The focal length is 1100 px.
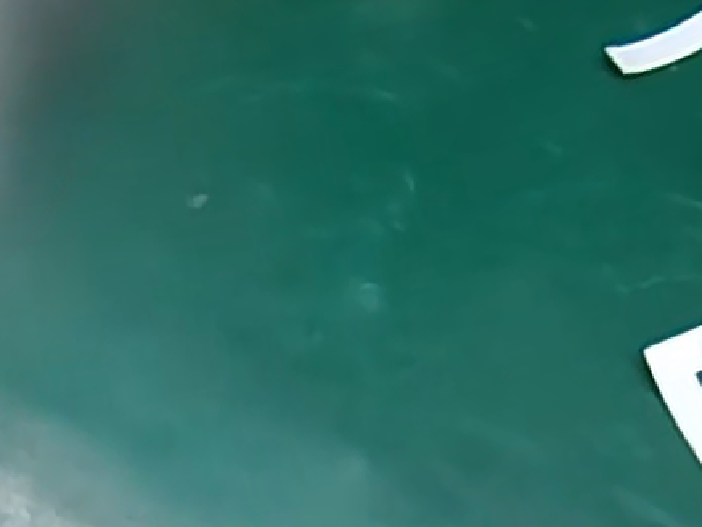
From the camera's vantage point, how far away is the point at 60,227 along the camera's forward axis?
0.888 feet

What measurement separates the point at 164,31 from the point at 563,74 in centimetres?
11.4

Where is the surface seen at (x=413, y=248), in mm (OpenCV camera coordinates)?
(16, -4, 284)

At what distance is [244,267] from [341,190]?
0.114ft

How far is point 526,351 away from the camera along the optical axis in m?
0.270

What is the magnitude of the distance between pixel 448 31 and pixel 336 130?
0.054 meters

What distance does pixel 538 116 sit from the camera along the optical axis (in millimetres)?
309

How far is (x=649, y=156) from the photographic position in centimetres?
30.6

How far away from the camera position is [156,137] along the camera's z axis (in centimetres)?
29.3

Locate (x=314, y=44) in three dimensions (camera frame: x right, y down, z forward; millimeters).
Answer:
(-11, -64, 319)

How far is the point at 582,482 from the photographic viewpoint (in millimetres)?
253

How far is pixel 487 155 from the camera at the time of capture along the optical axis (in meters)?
0.301

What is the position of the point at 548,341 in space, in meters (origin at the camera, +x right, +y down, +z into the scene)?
(0.048, 0.019, 0.271)

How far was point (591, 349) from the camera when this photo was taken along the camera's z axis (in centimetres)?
27.1

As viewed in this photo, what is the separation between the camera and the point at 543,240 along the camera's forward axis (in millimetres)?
289

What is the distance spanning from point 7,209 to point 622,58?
6.82 inches
